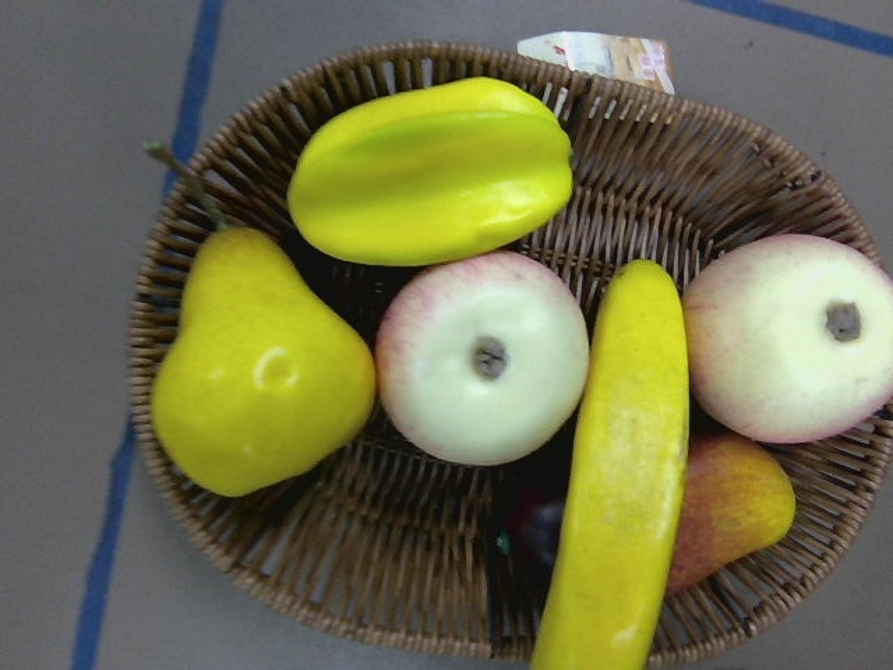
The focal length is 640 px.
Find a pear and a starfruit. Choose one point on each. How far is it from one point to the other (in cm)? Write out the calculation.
Pear: at (265, 384), depth: about 19.7 cm
Starfruit: at (438, 173), depth: about 21.6 cm
Difference in the image plane: about 8.7 cm
Depth difference = 21.6 - 19.7 = 1.9 cm
Total distance = sqrt(difference in the image plane^2 + depth difference^2) = sqrt(8.7^2 + 1.9^2) = 8.9 cm
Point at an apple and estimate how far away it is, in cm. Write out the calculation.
Location: (482, 342)
Edges: (380, 385), (587, 335)
Size in the image = sqrt((587 - 380)^2 + (385 - 335)^2) = 213 px
True size: about 7.5 cm
Depth = focal length * true size / size in the image = 640 * 7.5 / 213 = 22.5 cm
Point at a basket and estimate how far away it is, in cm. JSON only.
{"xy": [370, 547], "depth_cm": 26.6}
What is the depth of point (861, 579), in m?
0.320
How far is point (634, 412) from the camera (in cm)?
22.0
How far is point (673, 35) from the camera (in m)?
0.300
